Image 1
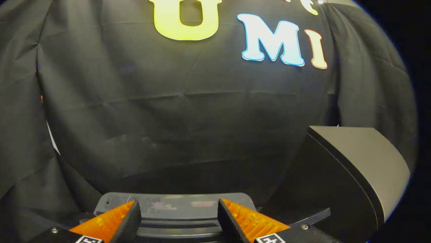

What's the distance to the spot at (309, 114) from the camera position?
884 millimeters
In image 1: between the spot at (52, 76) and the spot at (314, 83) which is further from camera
The spot at (314, 83)
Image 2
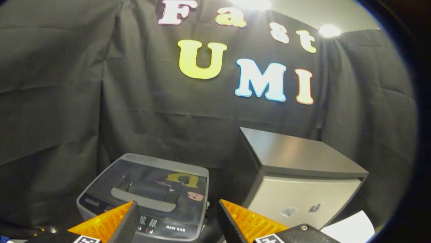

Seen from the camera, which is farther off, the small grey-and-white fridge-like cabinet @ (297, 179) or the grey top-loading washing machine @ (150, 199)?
The grey top-loading washing machine
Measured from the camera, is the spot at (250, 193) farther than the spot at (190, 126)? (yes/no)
No
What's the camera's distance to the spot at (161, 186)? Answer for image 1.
739 millimeters
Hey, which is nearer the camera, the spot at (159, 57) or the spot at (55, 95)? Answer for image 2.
The spot at (55, 95)
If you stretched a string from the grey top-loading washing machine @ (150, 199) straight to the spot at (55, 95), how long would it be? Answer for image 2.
748 millimeters
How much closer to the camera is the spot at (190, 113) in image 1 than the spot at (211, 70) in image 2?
361 millimeters
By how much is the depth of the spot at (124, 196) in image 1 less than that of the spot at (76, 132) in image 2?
384 millimeters
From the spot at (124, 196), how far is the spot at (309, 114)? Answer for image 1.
1013 millimeters
